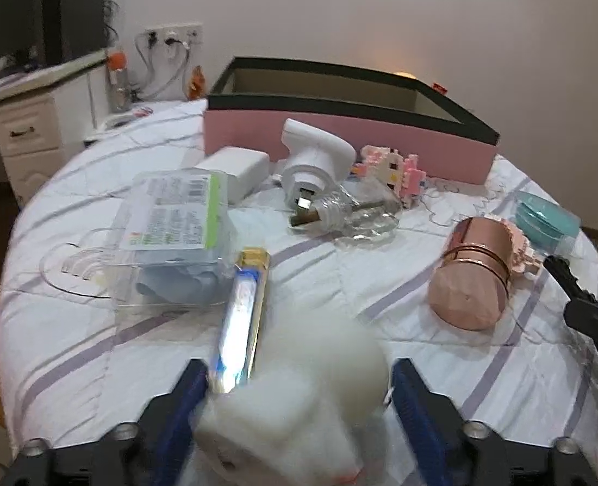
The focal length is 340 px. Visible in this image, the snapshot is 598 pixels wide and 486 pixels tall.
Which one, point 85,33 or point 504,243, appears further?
point 85,33

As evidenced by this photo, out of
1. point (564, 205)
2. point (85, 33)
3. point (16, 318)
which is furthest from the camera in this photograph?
point (564, 205)

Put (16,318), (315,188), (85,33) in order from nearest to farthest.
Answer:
(16,318)
(315,188)
(85,33)

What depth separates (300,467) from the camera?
7.0 centimetres

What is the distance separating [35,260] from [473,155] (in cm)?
37.6

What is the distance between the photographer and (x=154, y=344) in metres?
0.135

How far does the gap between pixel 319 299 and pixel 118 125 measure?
4.007 feet

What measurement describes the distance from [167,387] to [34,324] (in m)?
0.087

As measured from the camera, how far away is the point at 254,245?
0.642 ft

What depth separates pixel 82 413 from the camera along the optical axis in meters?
0.104

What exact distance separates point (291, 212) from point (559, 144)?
2.046m

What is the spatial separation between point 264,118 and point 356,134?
7.9cm

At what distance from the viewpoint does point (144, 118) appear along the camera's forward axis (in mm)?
359

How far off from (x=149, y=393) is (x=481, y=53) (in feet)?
5.607

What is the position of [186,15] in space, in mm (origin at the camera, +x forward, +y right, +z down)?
(1085, -450, -944)

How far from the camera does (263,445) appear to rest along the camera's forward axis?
71 millimetres

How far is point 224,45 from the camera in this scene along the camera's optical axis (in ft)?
3.908

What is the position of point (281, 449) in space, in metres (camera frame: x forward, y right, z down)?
(0.071, -0.004, 0.050)

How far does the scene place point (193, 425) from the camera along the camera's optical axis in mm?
80

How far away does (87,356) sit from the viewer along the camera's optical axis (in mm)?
124

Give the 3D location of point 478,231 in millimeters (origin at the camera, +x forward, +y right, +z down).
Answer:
(171, 101, -8)

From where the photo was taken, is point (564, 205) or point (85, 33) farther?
point (564, 205)

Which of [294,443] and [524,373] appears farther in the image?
[524,373]
